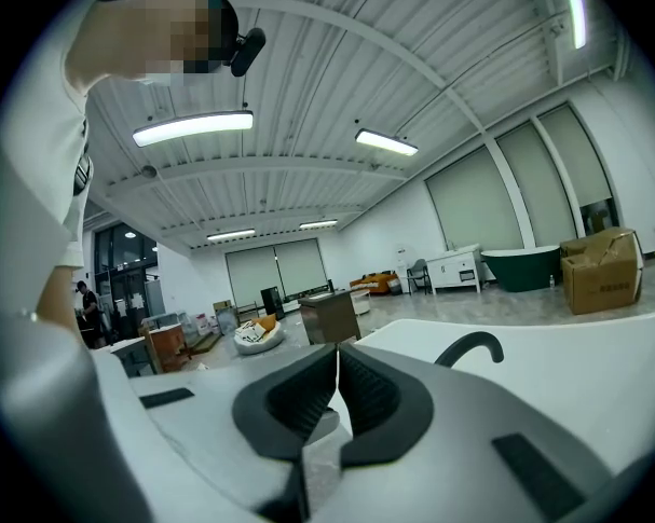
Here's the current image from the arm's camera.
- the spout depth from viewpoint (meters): 0.19
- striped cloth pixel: can't see any striped cloth
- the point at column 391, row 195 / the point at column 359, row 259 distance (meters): 2.51
